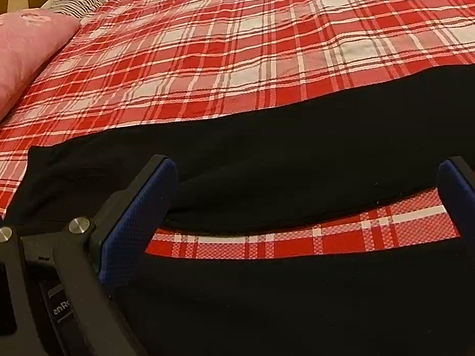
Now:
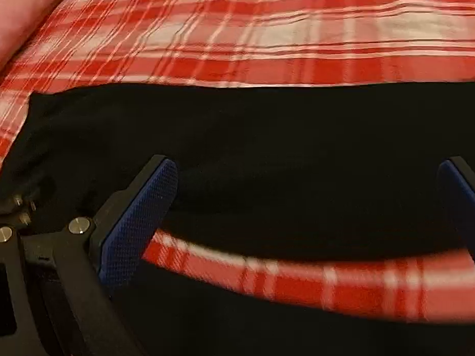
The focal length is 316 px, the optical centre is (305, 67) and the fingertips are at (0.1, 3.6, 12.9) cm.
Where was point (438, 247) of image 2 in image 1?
[403, 195]
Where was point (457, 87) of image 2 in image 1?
[391, 85]
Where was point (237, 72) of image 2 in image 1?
[216, 108]
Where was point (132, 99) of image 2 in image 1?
[131, 139]
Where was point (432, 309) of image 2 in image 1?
[406, 239]
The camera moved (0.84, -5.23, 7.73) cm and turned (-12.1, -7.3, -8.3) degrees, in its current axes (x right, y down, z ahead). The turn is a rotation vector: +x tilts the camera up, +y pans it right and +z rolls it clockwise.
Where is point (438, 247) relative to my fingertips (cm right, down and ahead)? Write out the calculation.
Match in image 1: (403, 195)
Lens distortion: too large to triangulate
Depth ≈ 17.1 cm
Right of the camera ≈ 8.8 cm
Down from the camera ≈ 12.0 cm
Offset = (right, down, depth) − fingertips = (8.8, 12.0, 17.1) − (0.1, 3.6, 12.9) = (8.7, 8.4, 4.2) cm
Between the fingers? no
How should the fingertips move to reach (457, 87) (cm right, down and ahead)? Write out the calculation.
Match in image 1: (391, 85)
Lens distortion: noticeable, but triangulation still works here
Without the rotation = (391, 85) rotated by (12.1, 7.3, 8.3) degrees = (438, 33)
Parallax in y = 33 − 87 = -54 px
Pixels from centre = 33 − 67 = -34 px
Depth = (focal length × move down − pixels from centre × move ahead) ÷ parallax = (316 × (-5.23) − (-34) × 7.73) ÷ (-54) = (-1652.68 − (-262.82)) ÷ (-54) = -1389.86 ÷ (-54) = 25.7 cm
Right of the camera ≈ 13.6 cm
Down from the camera ≈ 1.8 cm
Offset = (right, down, depth) − fingertips = (13.6, 1.8, 25.7) − (0.1, 3.6, 12.9) = (13.5, -1.8, 12.8) cm
Between the fingers? no
